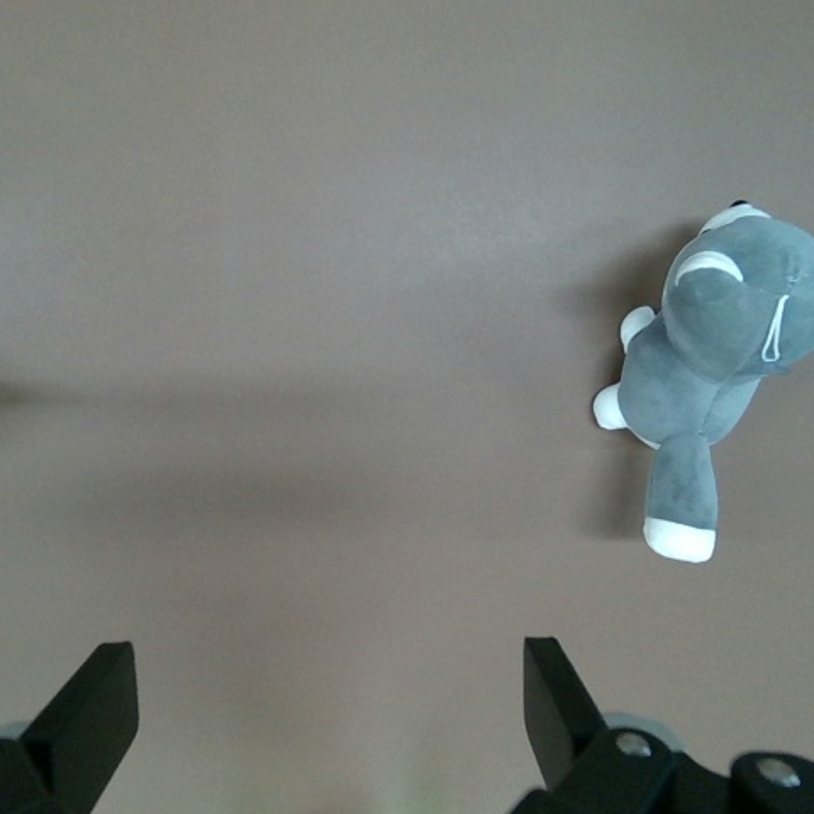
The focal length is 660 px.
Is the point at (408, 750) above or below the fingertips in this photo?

below

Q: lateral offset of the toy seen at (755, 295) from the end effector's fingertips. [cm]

right 26.6 cm

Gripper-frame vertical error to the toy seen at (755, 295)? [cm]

up 10.3 cm

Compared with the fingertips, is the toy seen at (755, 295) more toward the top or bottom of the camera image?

top

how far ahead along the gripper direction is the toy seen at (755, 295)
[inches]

approximately 11.0 in

